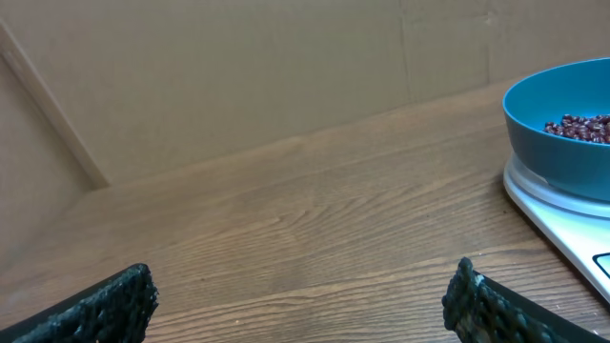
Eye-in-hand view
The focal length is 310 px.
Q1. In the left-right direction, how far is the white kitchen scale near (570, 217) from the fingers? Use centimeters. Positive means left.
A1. -22.2

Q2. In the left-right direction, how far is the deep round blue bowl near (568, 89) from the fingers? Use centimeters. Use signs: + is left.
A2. -27.0

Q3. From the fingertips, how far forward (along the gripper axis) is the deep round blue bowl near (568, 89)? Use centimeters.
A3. 25.2

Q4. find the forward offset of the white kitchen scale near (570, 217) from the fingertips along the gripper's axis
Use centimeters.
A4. 14.4

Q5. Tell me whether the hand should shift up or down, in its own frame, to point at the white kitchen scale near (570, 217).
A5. down

